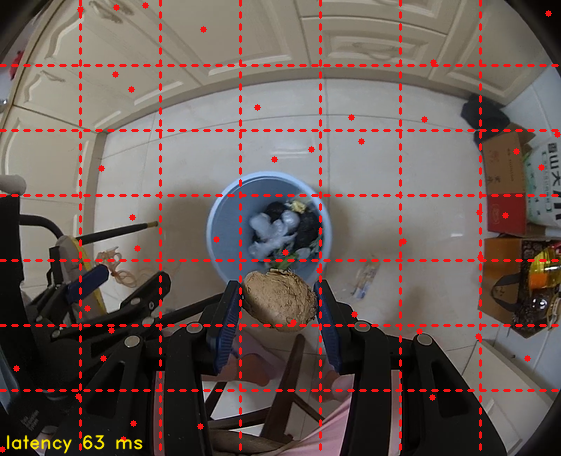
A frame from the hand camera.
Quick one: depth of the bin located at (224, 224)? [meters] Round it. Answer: 0.45 meters.
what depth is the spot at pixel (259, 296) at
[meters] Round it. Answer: 0.10 meters.
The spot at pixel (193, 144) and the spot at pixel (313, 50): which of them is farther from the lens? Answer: The spot at pixel (193, 144).
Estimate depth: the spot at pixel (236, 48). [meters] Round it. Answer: 0.45 meters.
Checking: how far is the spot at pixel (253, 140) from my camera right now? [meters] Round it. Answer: 0.66 meters.
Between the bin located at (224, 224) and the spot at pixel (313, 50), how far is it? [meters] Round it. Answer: 0.54 meters.
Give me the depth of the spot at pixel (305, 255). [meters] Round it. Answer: 0.54 meters.
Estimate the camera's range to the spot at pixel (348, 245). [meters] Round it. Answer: 0.59 meters.
